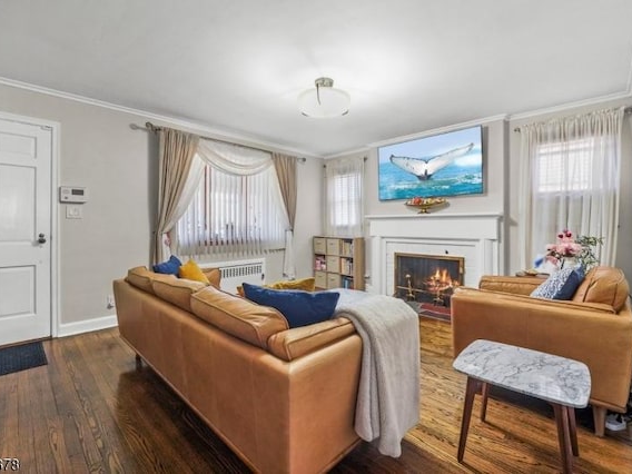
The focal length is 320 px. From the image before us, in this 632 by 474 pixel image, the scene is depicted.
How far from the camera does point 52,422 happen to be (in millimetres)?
1804

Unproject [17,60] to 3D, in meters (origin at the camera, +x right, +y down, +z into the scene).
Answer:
(-2.38, -1.40, 2.50)

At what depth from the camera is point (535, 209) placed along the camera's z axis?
3495mm

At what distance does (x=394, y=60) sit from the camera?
2.48 metres

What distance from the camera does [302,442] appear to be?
116 centimetres

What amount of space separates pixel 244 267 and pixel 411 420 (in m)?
3.34

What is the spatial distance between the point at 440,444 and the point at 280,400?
3.45ft

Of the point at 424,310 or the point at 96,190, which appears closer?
the point at 96,190

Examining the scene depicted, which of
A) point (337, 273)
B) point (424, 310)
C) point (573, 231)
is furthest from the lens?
point (337, 273)

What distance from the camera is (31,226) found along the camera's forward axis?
3.01 metres

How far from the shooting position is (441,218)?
13.6 feet

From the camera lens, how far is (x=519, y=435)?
170cm

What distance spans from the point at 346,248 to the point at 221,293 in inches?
146

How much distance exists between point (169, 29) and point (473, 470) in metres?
3.06

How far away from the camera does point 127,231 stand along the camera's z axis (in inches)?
139

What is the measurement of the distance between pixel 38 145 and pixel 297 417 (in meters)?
3.54

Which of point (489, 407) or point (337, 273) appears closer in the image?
point (489, 407)

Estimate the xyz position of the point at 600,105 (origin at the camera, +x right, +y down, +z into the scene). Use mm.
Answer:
(2884, -1338, 3209)

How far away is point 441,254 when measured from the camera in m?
4.21

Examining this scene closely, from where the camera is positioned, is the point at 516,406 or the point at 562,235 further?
the point at 562,235

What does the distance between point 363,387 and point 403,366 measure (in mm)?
288

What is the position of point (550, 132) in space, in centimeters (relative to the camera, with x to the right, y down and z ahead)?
(253, -112, 342)

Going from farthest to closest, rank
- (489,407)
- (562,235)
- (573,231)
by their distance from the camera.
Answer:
1. (573,231)
2. (562,235)
3. (489,407)
